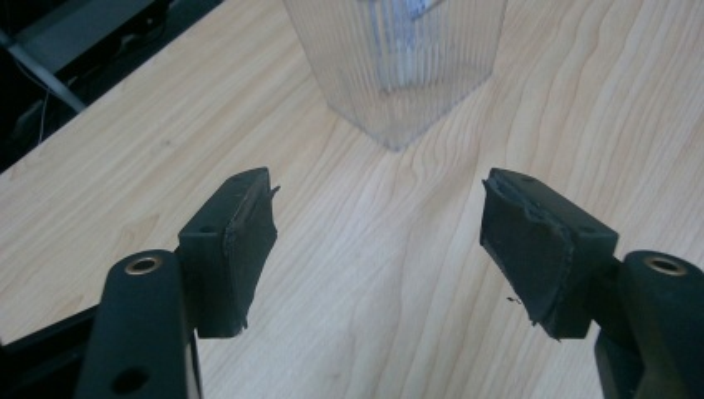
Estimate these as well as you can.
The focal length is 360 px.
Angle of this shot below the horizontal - 55 deg
